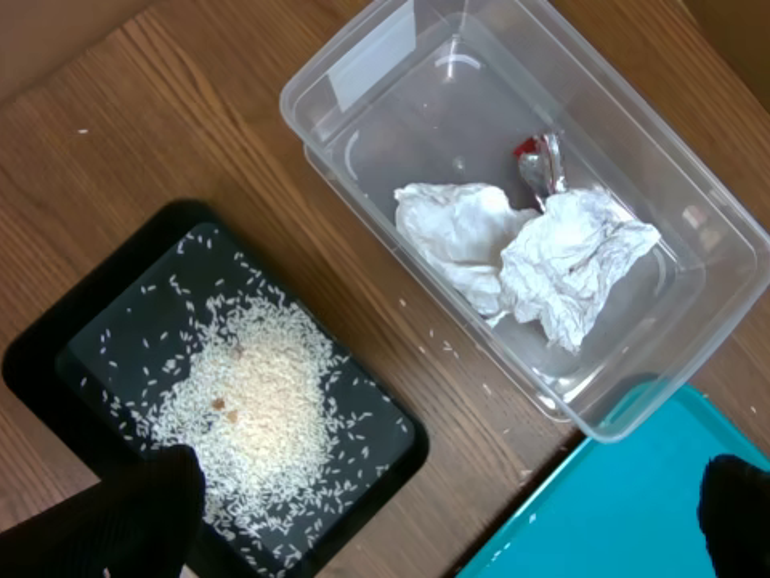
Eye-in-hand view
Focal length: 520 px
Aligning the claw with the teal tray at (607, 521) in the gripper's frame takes 12.7 cm right and 28.9 cm down.
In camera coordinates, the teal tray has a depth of 43.0 cm.
